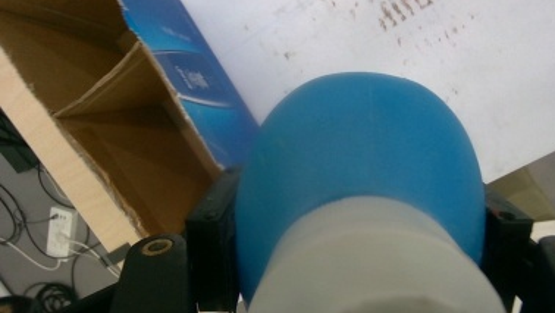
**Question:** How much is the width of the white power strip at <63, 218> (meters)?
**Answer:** About 0.106 m across.

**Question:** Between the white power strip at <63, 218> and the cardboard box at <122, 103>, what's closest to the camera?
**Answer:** I'd say the cardboard box.

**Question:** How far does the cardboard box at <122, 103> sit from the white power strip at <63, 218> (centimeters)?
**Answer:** Straight line: 121.3 cm.

